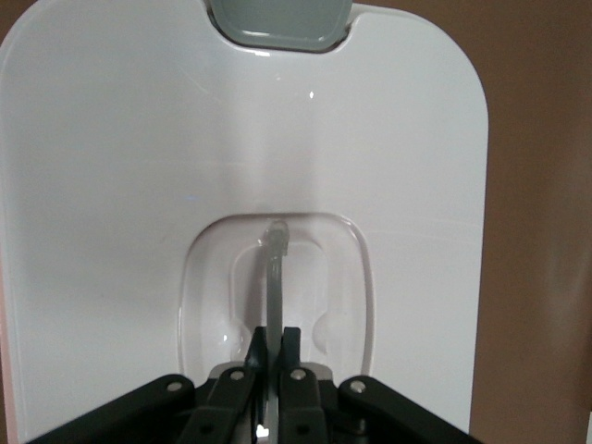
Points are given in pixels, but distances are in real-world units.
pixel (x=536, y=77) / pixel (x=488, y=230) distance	189 mm.
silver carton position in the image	No silver carton in view.
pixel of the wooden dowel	Not in the image.
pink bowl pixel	Can't see any pink bowl.
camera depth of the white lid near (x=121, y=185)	155 mm.
